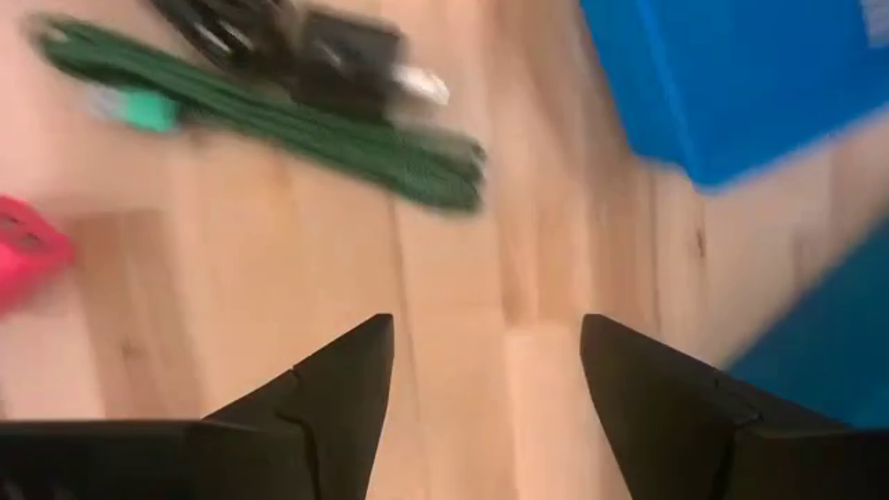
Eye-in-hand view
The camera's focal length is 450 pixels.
**Question:** Which side should I shove the blue basket at pixel (745, 75) from, right or left, so it slides out of the frame across the closer side edge?
**Answer:** left

**Question:** After exchanging the two side halves of this picture, would the right half contain the pink charger block at pixel (35, 247)?
**Answer:** yes

